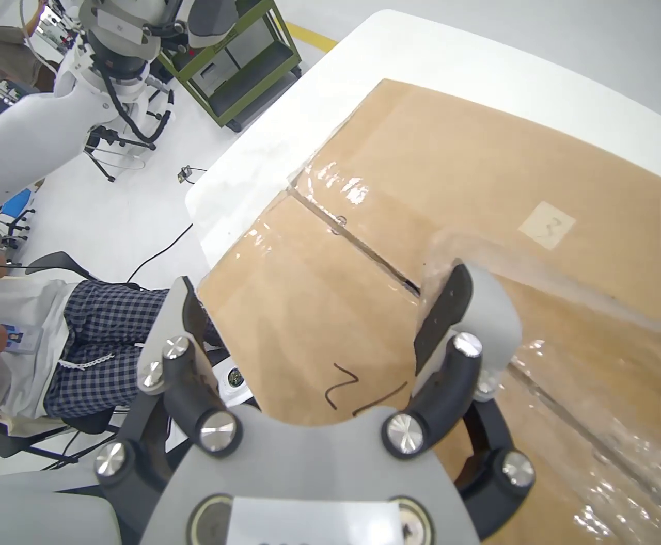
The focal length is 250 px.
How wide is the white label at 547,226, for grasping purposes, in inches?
0.7

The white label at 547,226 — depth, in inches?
4.7

